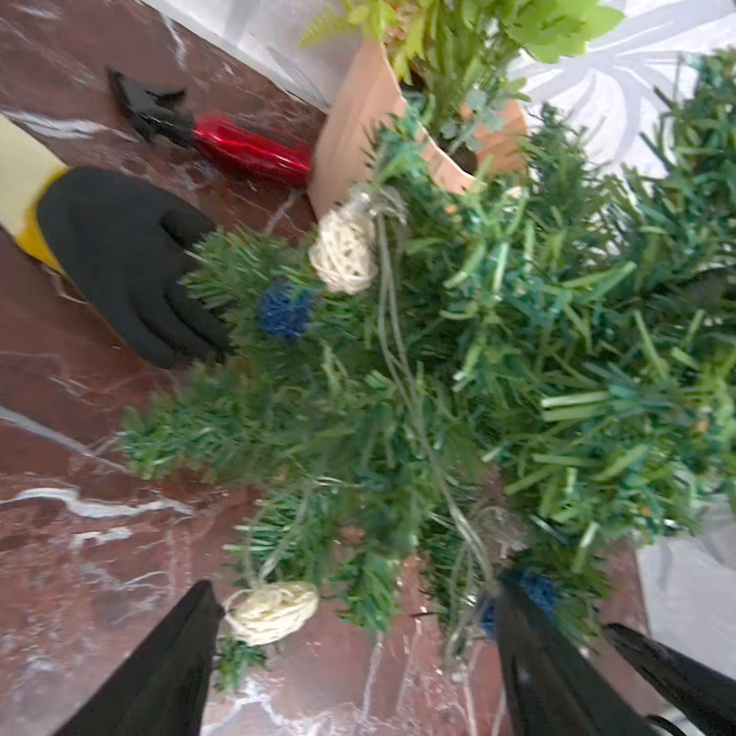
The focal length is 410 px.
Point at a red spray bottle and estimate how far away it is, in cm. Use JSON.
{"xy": [241, 149], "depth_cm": 41.3}
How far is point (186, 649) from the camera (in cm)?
7.5
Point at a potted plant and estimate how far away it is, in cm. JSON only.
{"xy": [446, 47], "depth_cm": 34.4}
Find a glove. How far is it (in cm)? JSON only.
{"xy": [119, 228], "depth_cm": 32.9}
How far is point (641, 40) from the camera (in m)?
0.504
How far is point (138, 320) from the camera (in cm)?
31.9
